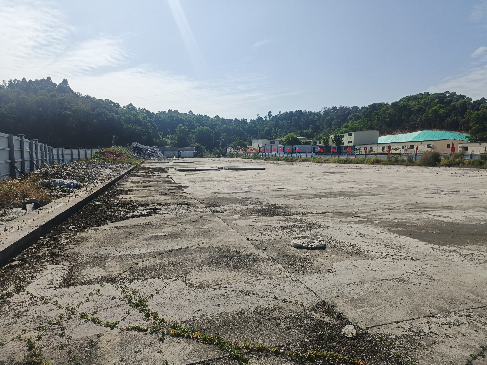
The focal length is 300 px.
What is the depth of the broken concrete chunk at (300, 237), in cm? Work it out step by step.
Edge pixels: (292, 237), (307, 236)
Actual span: about 25.7 cm
Span in the image = sqrt((307 - 292)^2 + (237 - 236)^2) = 15 px
Distance = focal length * actual span / span in the image = 300 * 25.7 / 15 = 514.0 cm
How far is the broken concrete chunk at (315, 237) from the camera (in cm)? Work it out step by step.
Edge pixels: (307, 236), (322, 238)
Actual span: about 25.8 cm
Span in the image = sqrt((322 - 307)^2 + (238 - 236)^2) = 15 px
Distance = focal length * actual span / span in the image = 300 * 25.8 / 15 = 516.0 cm
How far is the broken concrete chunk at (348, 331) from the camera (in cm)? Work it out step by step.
Edge pixels: (342, 331), (356, 331)
Actual span: about 12.4 cm
Span in the image = 356 - 342 = 14 px
Distance = focal length * actual span / span in the image = 300 * 12.4 / 14 = 265.7 cm
